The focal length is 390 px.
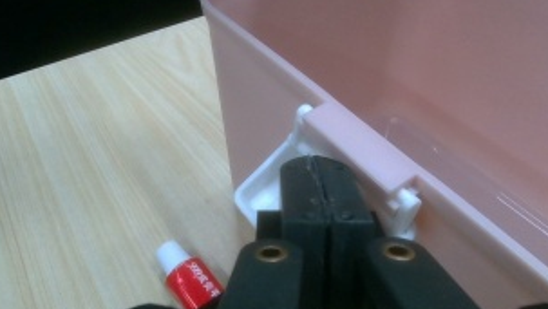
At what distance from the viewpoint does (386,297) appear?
61 mm

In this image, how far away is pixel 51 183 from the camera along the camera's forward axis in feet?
0.83

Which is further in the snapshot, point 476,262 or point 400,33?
point 400,33

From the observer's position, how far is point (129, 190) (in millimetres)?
248

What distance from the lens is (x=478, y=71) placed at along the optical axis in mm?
235

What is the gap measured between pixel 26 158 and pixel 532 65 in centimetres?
31.7

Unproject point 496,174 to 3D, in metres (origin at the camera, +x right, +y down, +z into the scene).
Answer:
(0.142, 0.013, 0.249)

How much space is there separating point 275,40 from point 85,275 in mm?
160

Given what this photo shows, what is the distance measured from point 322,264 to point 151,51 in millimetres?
328

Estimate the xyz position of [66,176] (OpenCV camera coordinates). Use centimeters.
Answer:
(-13.6, 1.4, 25.7)

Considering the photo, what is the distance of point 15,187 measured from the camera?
0.25 metres

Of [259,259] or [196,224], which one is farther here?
[196,224]

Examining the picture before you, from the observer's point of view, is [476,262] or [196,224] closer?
[476,262]

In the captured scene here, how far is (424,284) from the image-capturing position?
61 mm

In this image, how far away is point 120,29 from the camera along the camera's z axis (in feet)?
1.48

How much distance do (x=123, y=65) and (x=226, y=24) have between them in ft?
0.78

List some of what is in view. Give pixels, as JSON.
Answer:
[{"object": "white latch", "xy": [274, 183]}]

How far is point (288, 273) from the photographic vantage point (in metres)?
0.06
